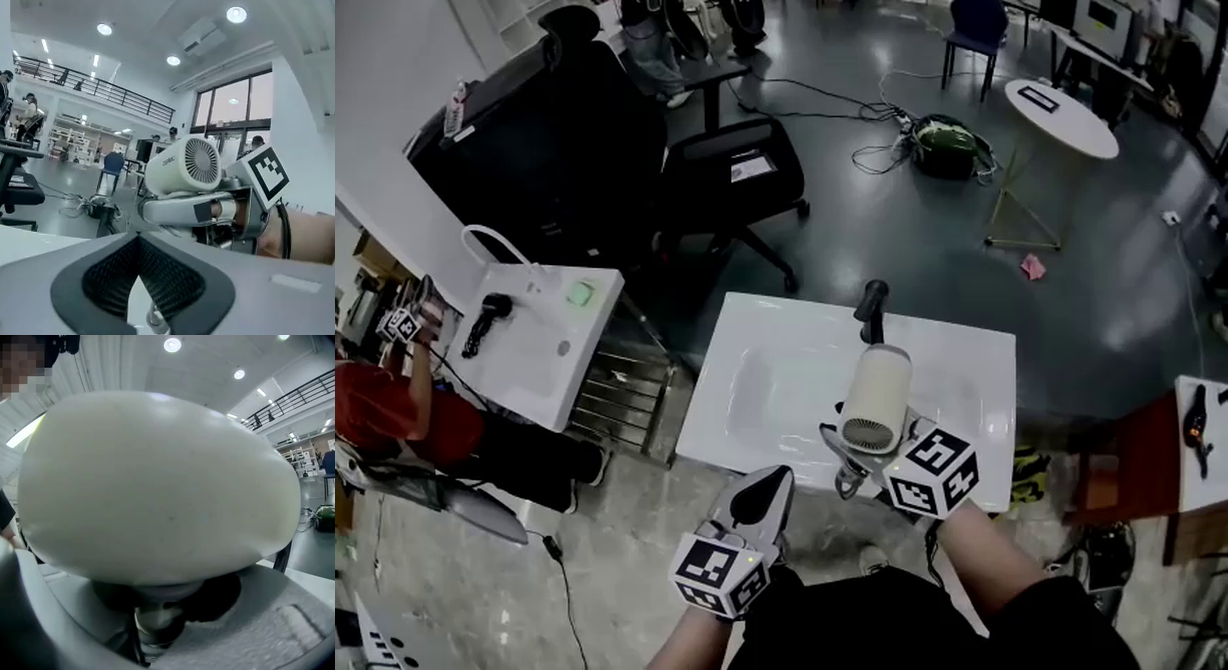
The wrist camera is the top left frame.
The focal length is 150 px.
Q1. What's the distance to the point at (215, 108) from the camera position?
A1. 5.49m.

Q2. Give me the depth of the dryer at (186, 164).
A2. 0.17m.

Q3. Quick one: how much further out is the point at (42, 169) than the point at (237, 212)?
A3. 2.51m.

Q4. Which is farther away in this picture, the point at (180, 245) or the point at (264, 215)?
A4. The point at (264, 215).

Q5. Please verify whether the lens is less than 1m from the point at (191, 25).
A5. No.

